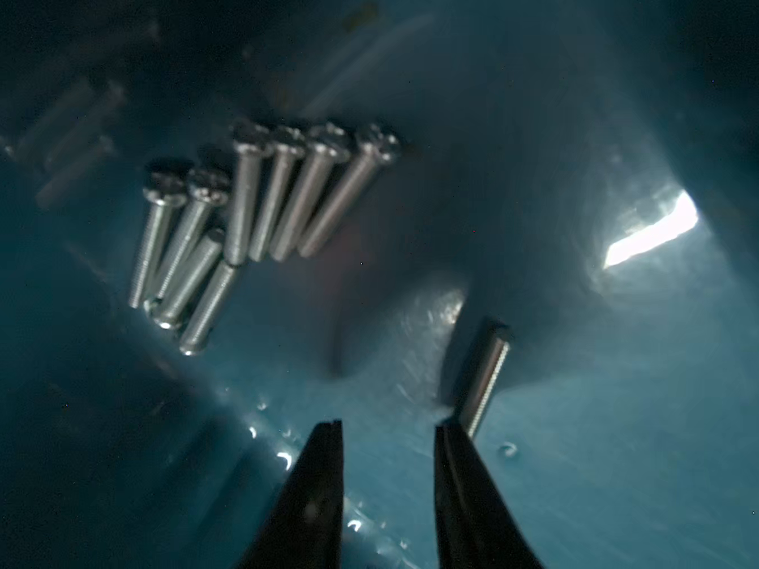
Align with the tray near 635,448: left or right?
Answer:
Right.
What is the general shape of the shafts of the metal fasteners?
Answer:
Long, thin cylinders
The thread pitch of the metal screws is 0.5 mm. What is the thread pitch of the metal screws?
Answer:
0.5 mm
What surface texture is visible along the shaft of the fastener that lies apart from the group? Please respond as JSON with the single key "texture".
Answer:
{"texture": "threaded"}
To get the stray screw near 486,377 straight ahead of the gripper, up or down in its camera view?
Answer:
Up.
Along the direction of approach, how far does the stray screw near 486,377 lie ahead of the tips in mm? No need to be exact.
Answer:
~11 mm.
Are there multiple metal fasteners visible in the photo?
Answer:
Yes, multiple metal fasteners are visible.
